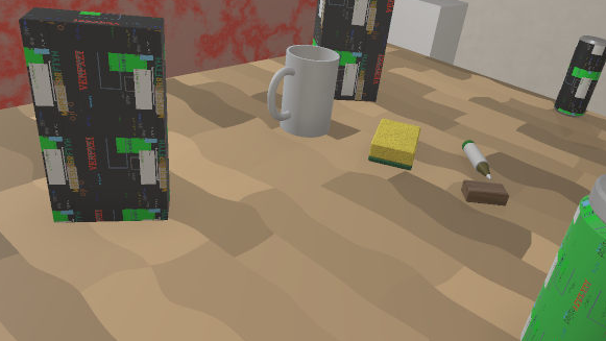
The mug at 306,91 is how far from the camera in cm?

62.4 centimetres.

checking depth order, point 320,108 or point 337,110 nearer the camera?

Point 320,108.

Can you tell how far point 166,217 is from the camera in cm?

46.9 centimetres.

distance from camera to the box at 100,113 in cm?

40.9 centimetres.

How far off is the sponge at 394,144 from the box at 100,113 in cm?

33.7 centimetres.

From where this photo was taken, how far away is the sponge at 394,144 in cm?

60.5 centimetres.

